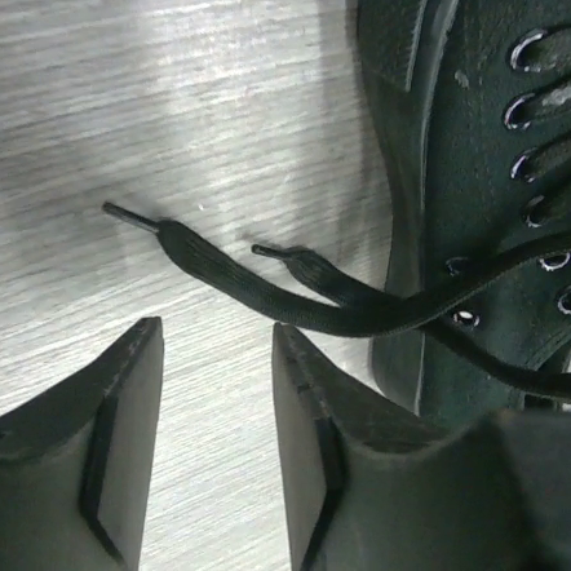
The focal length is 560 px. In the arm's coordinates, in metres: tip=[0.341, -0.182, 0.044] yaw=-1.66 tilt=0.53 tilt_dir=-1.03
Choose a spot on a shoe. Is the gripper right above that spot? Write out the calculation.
Shoe: at (504, 35)
Where the gripper would land: (174, 277)
Error right in the picture: about 0.062 m
Error up in the picture: about 0.073 m
Picture right, in the arm's axes = (cos(yaw), sin(yaw)) = (cos(-1.66), sin(-1.66)) = (-0.089, -0.996)
Picture up, in the arm's axes = (-sin(yaw), cos(yaw)) = (0.996, -0.089)
Move = error right * picture right + error up * picture up = 0.062 * (-0.089, -0.996) + 0.073 * (0.996, -0.089) = (0.067, -0.068) m
Target = tip + move = (0.341, -0.182) + (0.067, -0.068) = (0.408, -0.250) m
Distance to move = sqrt(0.067^2 + (-0.068)^2) = 0.095 m
Lined up (within 0.02 m)? 0.095 >= 0.02, so no
